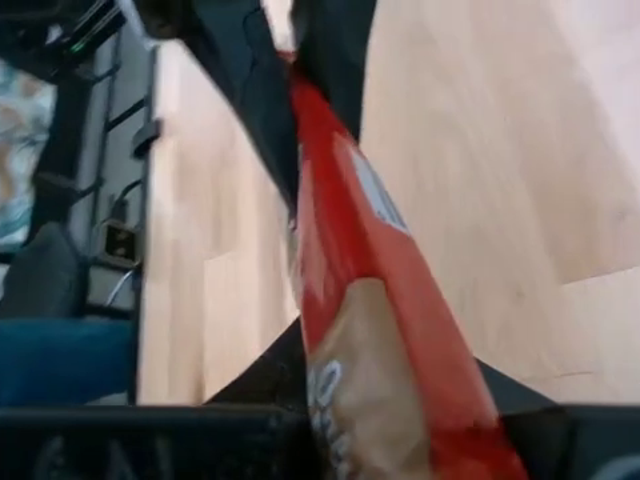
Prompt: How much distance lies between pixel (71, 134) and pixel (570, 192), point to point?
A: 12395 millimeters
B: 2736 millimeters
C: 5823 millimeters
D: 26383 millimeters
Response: B

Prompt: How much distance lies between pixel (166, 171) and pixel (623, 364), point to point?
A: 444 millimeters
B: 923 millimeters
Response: A

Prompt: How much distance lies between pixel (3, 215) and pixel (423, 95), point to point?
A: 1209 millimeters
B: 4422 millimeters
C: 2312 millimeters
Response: C

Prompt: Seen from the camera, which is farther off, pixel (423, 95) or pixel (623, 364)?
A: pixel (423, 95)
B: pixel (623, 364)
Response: A

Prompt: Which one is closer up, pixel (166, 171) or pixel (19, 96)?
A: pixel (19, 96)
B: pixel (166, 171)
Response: B

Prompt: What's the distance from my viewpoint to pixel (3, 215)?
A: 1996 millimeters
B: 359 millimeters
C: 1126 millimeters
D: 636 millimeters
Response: A

